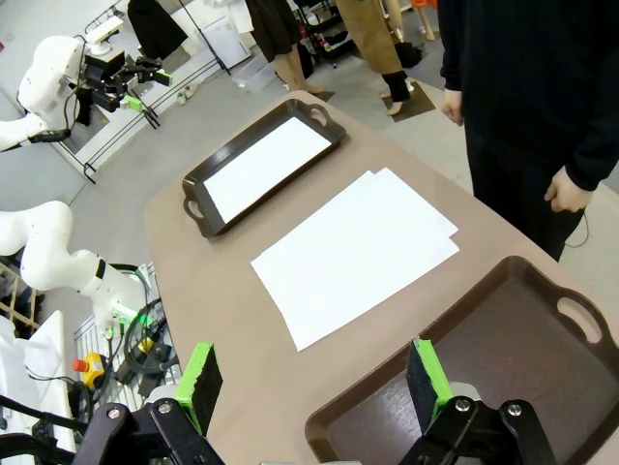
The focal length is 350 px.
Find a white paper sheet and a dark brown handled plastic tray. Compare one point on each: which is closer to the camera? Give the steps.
White paper sheet: pixel (293, 144), depth ~ 82.4 cm
Dark brown handled plastic tray: pixel (504, 341), depth ~ 40.4 cm
Comparison: 40.4 < 82.4
Closer to the camera: dark brown handled plastic tray
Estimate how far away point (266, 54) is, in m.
2.02
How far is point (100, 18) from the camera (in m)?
2.88
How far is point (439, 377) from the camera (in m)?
0.10
